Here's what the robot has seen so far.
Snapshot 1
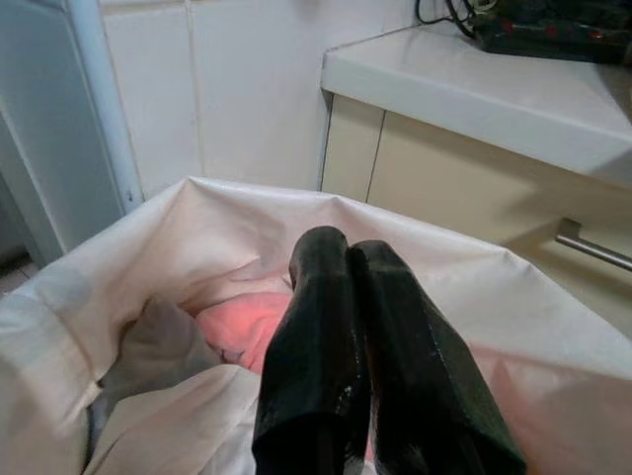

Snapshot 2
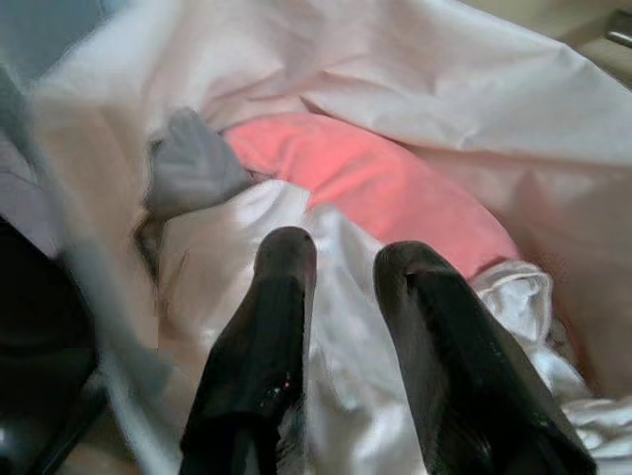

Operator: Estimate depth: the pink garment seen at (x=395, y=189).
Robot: ~33.1 cm
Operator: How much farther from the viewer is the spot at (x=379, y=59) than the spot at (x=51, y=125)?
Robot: ~14.4 cm
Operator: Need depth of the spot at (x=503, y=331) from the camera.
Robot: ~6.8 cm
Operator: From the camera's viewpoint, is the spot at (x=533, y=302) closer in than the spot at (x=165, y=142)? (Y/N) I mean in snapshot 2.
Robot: N
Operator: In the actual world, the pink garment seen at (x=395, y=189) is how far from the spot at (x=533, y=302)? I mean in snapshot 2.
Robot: ~13.5 cm
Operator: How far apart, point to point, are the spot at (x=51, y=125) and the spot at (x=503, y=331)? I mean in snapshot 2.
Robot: ~16.2 cm
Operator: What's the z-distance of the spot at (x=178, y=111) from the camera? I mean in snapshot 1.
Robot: ~26.3 cm
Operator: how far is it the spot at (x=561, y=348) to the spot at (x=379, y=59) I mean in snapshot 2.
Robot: ~26.2 cm
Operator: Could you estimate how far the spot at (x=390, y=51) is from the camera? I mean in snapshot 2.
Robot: ~28.4 cm
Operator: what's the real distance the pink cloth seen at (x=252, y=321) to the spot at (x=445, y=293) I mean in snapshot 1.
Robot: ~15.9 cm
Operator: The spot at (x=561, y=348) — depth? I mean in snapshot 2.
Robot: ~30.9 cm
